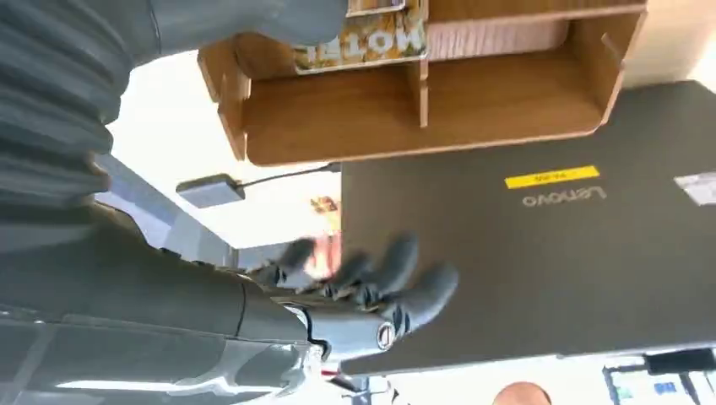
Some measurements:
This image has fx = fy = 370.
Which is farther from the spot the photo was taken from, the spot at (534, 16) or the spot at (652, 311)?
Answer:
the spot at (652, 311)
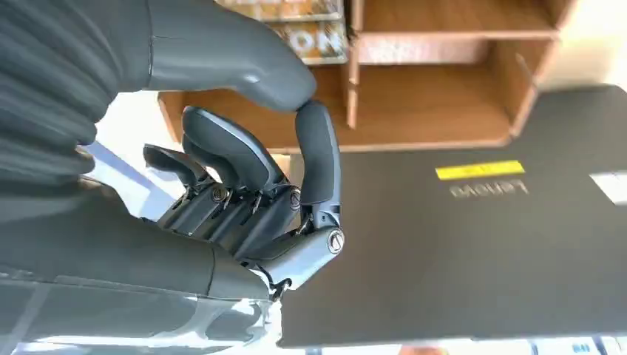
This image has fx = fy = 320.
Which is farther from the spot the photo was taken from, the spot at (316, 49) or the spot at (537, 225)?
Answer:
the spot at (537, 225)
